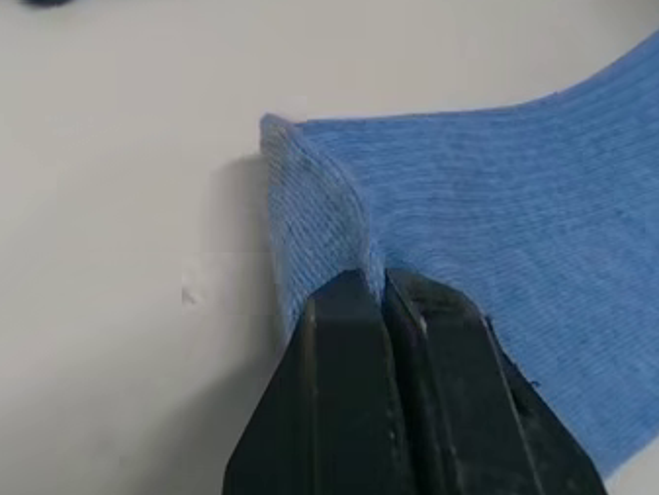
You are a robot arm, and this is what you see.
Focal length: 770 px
What's the 3D distance the spot at (x=536, y=255) to the spot at (x=505, y=449)?
8.4 cm
What distance is the spot at (x=536, y=255) from the camera at?
14.2 cm
What depth would a depth sensor at the camera report for the spot at (x=527, y=139)?
15.6 cm
The spot at (x=401, y=128) and the spot at (x=527, y=139): distance?
3.2 cm
Say the depth of the spot at (x=401, y=128).
14.0 cm
